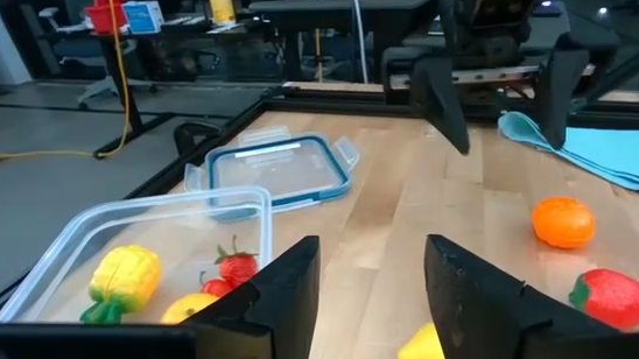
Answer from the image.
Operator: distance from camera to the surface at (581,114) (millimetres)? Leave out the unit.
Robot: 542
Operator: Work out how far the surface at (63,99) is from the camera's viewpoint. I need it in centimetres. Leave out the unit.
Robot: 377.6
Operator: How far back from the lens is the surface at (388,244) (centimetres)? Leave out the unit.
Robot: 36.7
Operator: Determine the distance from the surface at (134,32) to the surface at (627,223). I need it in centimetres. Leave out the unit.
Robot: 231.4
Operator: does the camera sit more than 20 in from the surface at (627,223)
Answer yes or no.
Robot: No.
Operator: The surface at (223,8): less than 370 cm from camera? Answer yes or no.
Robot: Yes.
